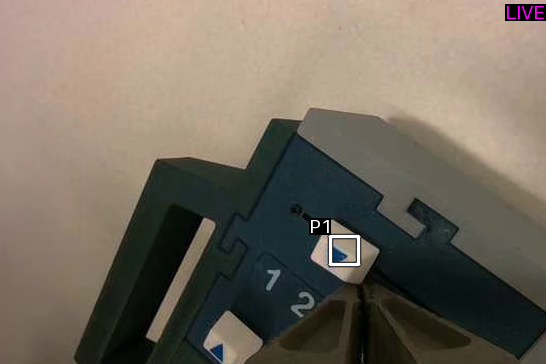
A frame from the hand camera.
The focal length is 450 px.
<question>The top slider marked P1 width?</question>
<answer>19mm</answer>
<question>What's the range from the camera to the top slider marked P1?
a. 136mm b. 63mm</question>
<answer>a</answer>
